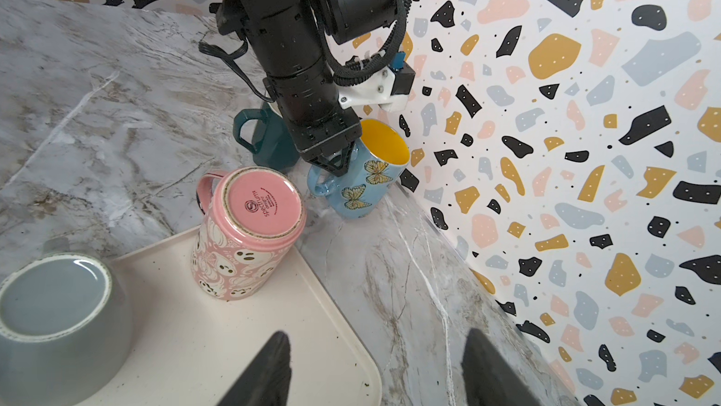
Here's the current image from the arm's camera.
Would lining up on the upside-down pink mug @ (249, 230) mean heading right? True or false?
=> false
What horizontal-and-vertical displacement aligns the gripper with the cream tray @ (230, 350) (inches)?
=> 5.6 in left and 7.9 in down in the gripper frame.
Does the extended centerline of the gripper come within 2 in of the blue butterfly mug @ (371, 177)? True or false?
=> false
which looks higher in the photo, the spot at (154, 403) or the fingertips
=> In the photo, the fingertips appear higher than the spot at (154, 403).
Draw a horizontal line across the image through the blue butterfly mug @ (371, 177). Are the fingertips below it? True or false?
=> True.
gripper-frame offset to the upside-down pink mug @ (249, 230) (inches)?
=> In the tool frame, the offset from the fingertips to the upside-down pink mug @ (249, 230) is 4.2 in left, 3.0 in down and 6.1 in forward.
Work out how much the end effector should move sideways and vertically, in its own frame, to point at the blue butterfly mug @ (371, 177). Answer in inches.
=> To center the blue butterfly mug @ (371, 177) on the tool axis, the gripper moves 0.1 in left and 3.9 in down.
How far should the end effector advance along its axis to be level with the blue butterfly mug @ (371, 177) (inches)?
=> 11.2 in more.
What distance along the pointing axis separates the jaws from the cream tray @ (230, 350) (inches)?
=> I'd say 5.4 in.
